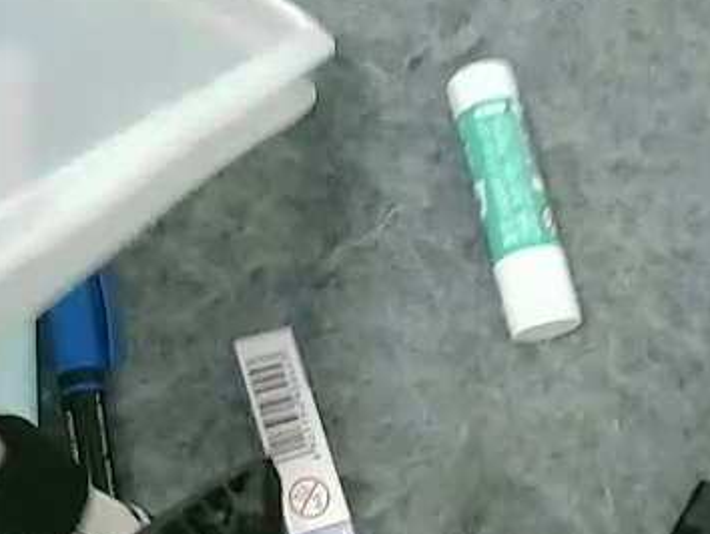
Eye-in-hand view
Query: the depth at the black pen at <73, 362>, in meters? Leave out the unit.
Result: 0.229
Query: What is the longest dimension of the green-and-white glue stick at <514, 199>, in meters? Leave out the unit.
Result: 0.085
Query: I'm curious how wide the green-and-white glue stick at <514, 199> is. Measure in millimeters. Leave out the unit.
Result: 19
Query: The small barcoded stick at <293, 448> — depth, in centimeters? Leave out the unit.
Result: 22.5
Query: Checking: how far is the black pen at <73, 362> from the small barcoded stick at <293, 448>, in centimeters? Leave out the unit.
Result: 6.0
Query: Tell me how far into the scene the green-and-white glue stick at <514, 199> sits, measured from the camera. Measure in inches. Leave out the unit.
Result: 10.0
